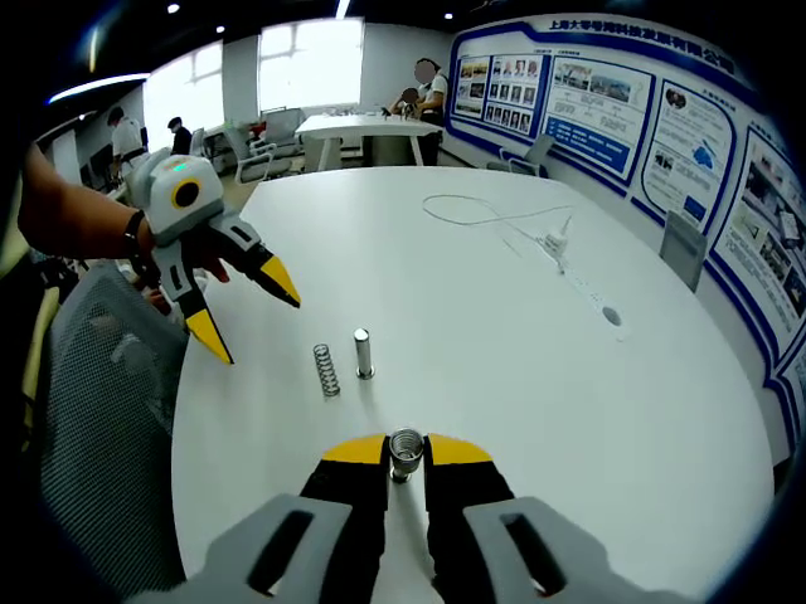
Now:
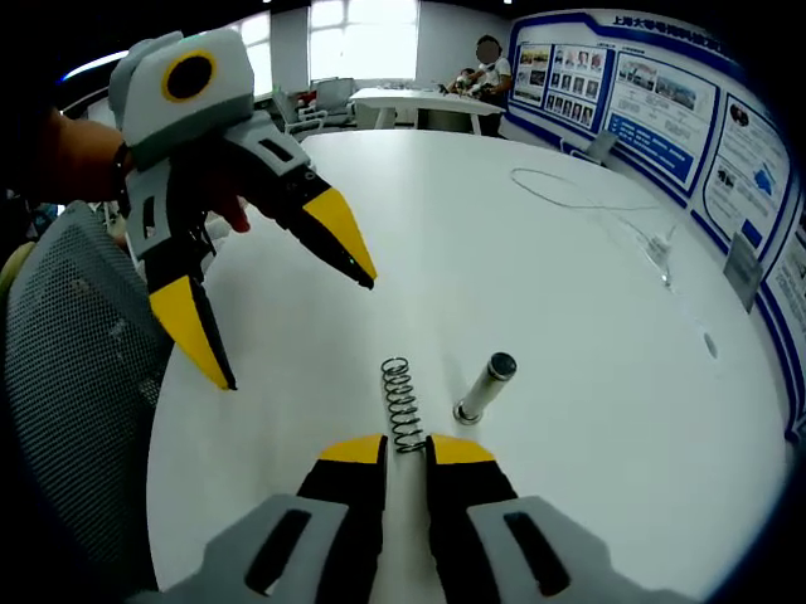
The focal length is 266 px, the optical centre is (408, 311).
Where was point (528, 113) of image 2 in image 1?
[469, 126]
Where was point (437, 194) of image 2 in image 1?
[357, 234]
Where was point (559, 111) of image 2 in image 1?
[498, 120]
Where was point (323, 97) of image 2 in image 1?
[272, 128]
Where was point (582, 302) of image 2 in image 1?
[458, 299]
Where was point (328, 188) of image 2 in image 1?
[272, 256]
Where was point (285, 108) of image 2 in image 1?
[236, 143]
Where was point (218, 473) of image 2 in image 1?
[224, 426]
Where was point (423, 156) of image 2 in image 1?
[351, 199]
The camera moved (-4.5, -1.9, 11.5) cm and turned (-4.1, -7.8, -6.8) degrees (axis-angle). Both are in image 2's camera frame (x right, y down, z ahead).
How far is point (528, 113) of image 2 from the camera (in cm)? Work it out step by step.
Same point in image 1: (469, 126)
Lens distortion: too large to triangulate
Depth ~ 266.6 cm
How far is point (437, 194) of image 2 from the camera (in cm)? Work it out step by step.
Same point in image 1: (357, 234)
Lens distortion: too large to triangulate
Depth ~ 30.6 cm
